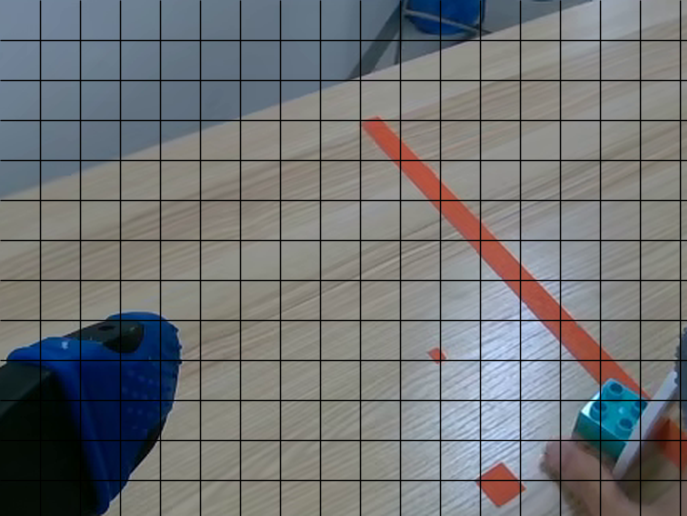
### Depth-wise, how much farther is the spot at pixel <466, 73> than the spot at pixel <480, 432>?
Subtracting the depth of the spot at pixel <480, 432> from that of the spot at pixel <466, 73> gives 249mm.

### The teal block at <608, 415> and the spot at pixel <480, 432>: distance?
The teal block at <608, 415> and the spot at pixel <480, 432> are 72mm apart.

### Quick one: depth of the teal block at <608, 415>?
From where the picture was taken, the teal block at <608, 415> is about 329mm away.

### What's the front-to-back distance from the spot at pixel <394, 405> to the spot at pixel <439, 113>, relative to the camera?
The spot at pixel <439, 113> is farther from the camera than the spot at pixel <394, 405> by 193mm.

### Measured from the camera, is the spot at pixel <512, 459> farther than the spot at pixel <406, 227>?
Nope

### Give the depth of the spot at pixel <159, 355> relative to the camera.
The spot at pixel <159, 355> sits 107mm from the camera.

